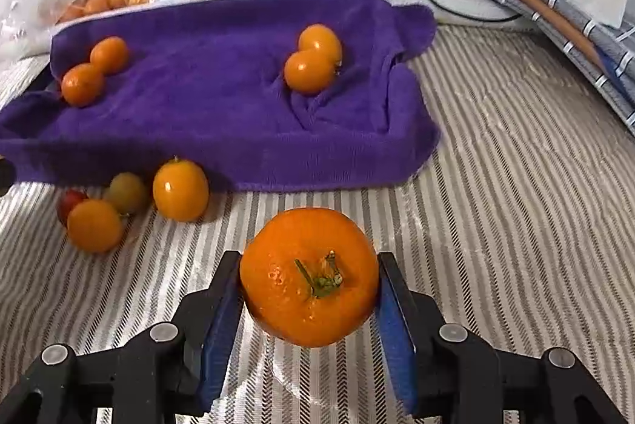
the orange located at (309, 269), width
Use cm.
~4 centimetres
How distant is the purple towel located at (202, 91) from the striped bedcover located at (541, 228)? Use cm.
~26 centimetres
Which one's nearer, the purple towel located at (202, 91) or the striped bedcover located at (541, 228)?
the striped bedcover
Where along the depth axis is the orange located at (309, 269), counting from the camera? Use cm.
~10 centimetres
